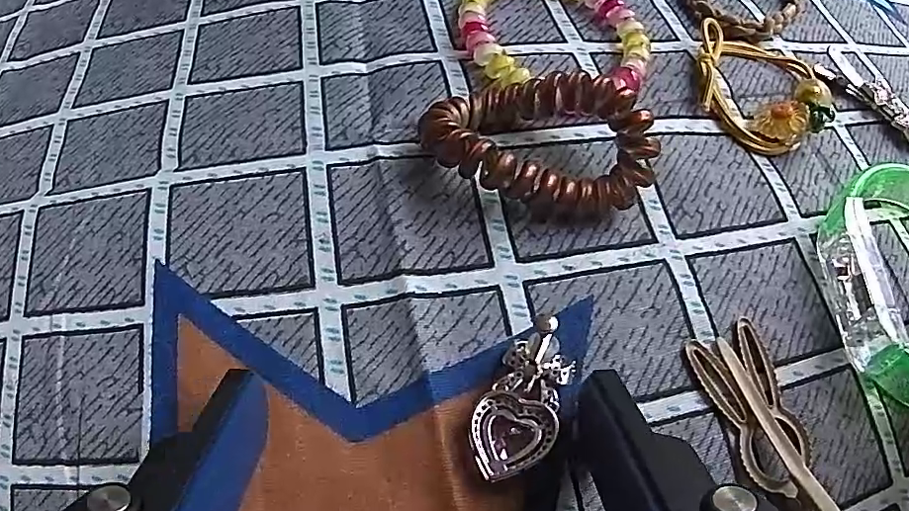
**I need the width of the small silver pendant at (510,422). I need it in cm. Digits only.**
1.6

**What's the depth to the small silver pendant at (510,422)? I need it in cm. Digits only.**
12.1

